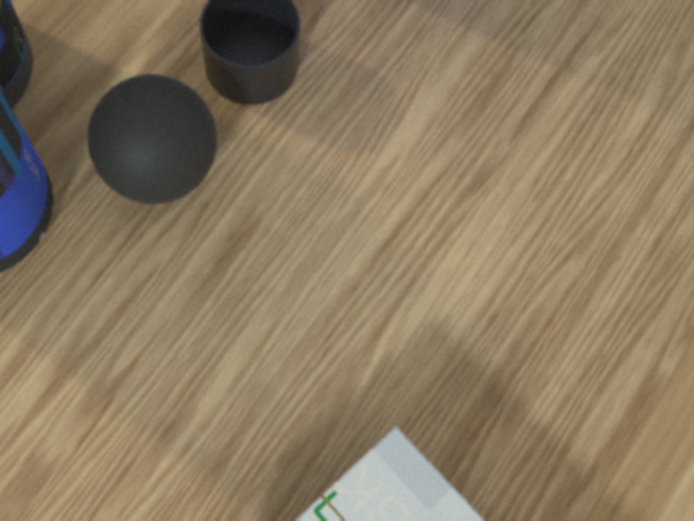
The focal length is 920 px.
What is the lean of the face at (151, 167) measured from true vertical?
39 deg
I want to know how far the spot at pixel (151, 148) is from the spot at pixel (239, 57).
8.3 centimeters
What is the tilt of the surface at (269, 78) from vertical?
0 deg
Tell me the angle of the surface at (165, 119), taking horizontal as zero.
20 deg
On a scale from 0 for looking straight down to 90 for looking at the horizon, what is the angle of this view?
20 deg
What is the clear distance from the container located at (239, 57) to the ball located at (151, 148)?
1.8 centimeters
